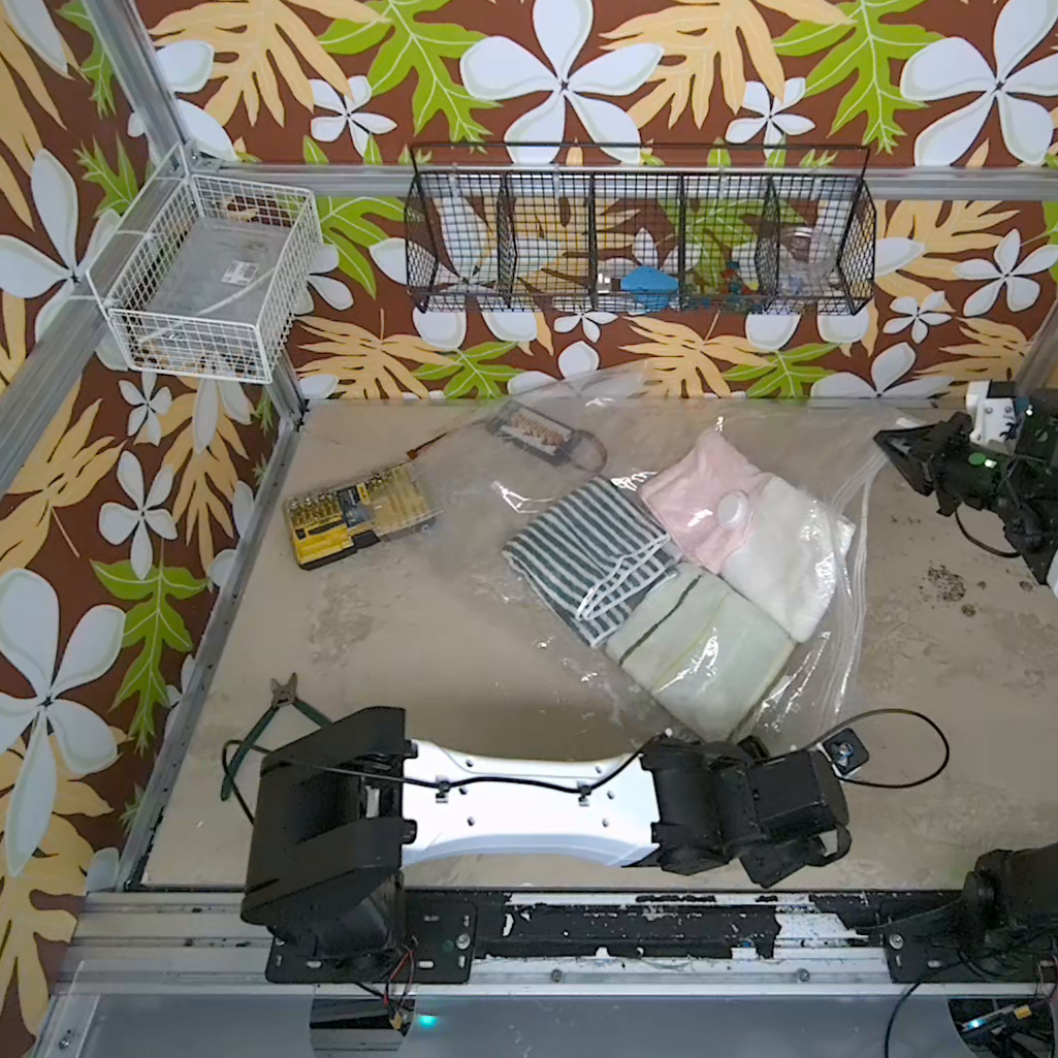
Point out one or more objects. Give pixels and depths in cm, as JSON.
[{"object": "black wire basket", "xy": [518, 229], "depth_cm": 99.4}, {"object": "black base mounting rail", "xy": [566, 938], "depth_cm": 76.5}, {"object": "white wire basket", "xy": [196, 267], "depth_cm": 89.0}]
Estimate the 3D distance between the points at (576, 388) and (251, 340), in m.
0.564
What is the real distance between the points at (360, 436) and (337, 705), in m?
0.453
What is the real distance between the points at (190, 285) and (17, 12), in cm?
27.5
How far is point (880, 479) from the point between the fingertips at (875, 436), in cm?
5.2
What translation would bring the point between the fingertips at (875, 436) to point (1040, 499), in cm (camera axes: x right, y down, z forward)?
8.5, 6.6, -17.5
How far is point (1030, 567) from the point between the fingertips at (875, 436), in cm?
24.0
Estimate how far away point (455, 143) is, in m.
0.928
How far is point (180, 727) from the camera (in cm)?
94.3
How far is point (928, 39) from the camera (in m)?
0.835
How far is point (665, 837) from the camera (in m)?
0.509
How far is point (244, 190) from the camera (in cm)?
92.4
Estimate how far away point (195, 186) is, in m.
0.919
